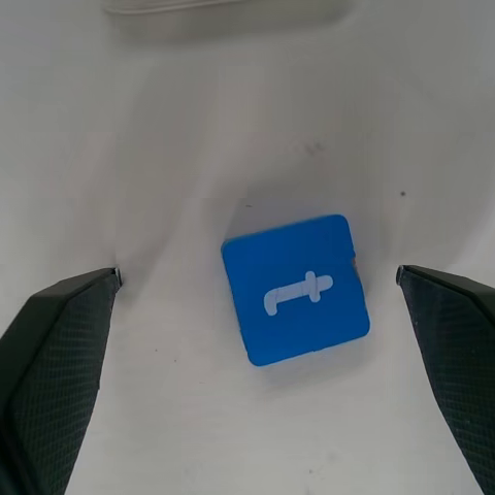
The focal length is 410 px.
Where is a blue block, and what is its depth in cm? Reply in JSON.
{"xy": [294, 281], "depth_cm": 9.9}
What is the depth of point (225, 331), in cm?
11.2
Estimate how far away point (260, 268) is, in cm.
9.9
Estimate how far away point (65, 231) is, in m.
0.108
